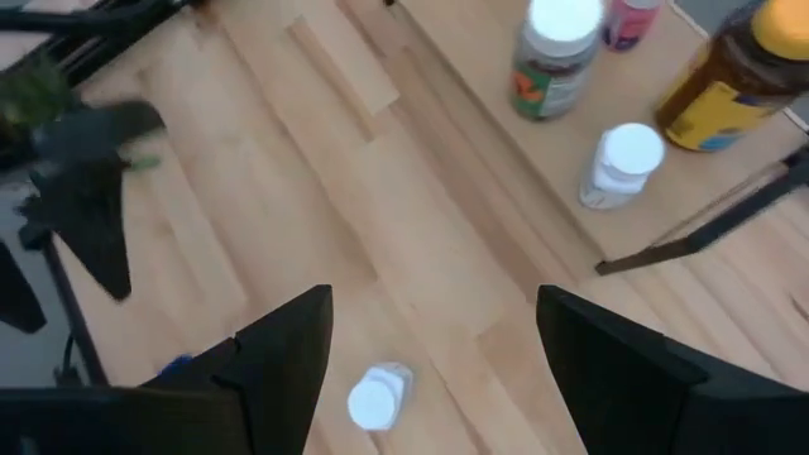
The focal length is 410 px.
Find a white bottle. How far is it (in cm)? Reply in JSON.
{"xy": [377, 397], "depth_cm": 33.3}
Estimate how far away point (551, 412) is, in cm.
38.5
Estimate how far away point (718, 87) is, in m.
0.281
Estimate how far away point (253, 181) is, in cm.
49.3
